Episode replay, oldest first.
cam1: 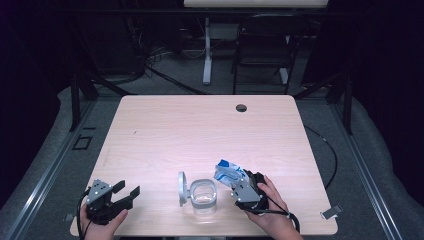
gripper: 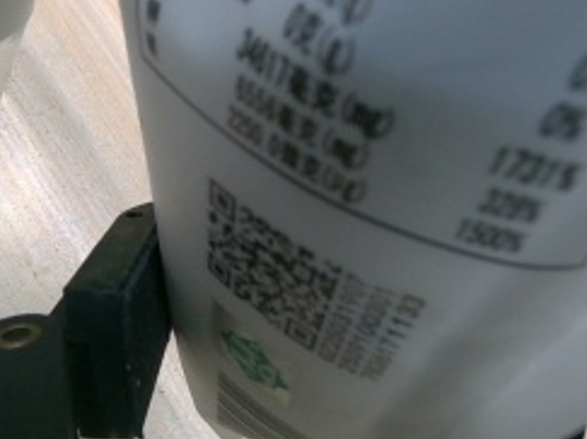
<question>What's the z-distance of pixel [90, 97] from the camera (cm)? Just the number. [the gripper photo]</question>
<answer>19.5</answer>
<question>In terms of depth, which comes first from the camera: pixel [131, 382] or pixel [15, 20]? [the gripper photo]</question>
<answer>pixel [131, 382]</answer>
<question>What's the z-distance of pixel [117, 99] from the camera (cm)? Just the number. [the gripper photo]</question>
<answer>20.2</answer>
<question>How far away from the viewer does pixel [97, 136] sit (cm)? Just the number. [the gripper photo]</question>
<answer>19.0</answer>
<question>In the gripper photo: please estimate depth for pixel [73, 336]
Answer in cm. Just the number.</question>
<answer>7.3</answer>
